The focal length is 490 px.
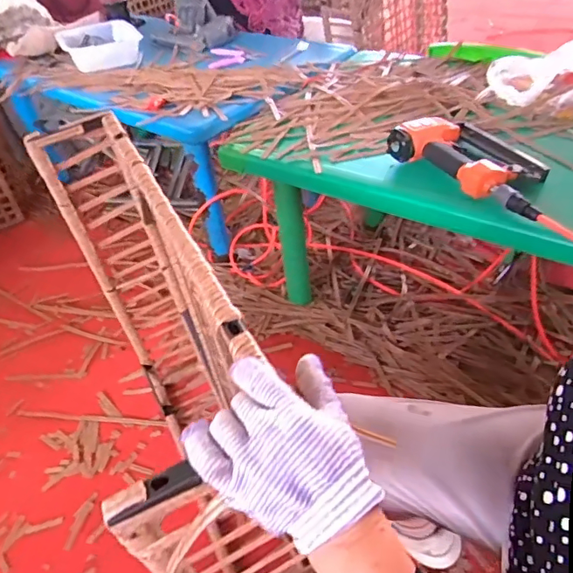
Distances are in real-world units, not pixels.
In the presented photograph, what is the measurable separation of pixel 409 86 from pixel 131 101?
2.044 feet

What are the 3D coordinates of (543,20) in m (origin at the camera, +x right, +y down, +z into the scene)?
(1.254, -1.297, 2.386)

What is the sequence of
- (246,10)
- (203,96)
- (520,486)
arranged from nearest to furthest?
1. (520,486)
2. (203,96)
3. (246,10)

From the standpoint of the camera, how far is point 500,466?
0.505 m

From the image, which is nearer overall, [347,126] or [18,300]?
[347,126]

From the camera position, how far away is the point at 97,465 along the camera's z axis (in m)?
1.004

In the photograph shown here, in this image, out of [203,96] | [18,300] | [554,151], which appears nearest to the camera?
[554,151]

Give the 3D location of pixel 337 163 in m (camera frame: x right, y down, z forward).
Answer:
(0.091, -0.220, 0.876)

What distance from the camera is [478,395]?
3.319 feet

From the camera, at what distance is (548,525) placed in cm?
30.5

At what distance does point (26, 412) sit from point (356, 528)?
42.18 inches

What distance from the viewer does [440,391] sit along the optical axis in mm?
1028

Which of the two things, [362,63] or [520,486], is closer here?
[520,486]

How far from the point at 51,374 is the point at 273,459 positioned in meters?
1.102

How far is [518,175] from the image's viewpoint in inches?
28.87

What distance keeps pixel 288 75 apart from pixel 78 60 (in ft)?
2.054

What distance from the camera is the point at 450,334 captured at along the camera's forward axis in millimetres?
1116

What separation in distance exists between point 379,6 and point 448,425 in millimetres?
1491

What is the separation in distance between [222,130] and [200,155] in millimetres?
125

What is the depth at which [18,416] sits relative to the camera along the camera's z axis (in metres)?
1.120

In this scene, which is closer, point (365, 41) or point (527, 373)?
point (527, 373)

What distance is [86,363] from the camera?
48.56 inches

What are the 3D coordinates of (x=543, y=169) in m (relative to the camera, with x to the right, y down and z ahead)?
(0.383, -0.174, 0.729)
